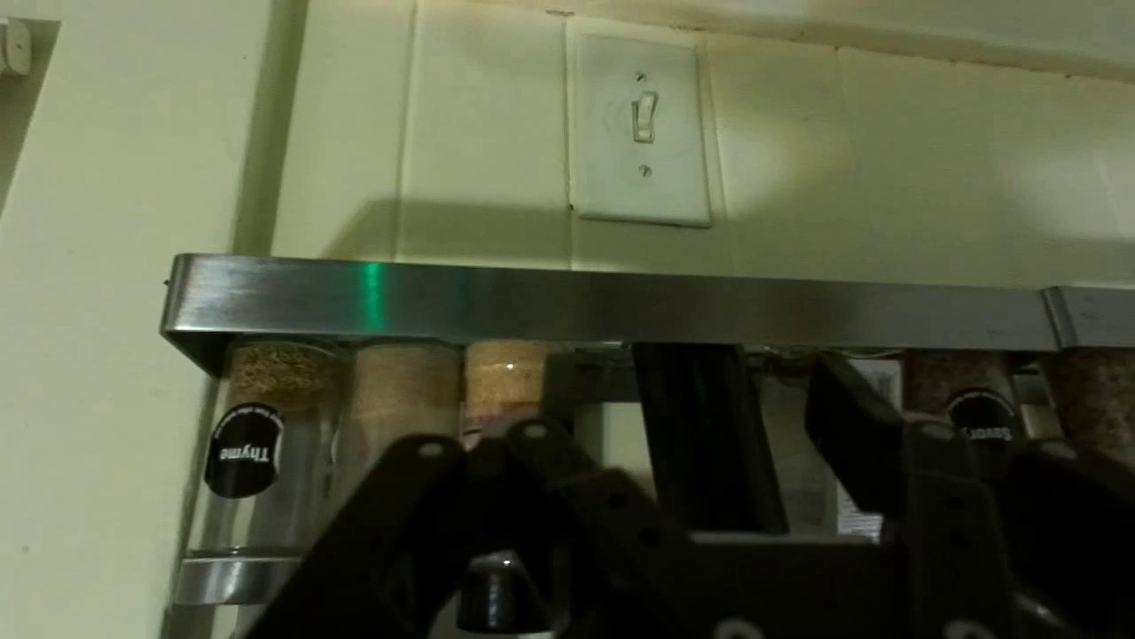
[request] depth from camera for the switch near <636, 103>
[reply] approximately 0.350 meters
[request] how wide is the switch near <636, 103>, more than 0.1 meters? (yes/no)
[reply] no
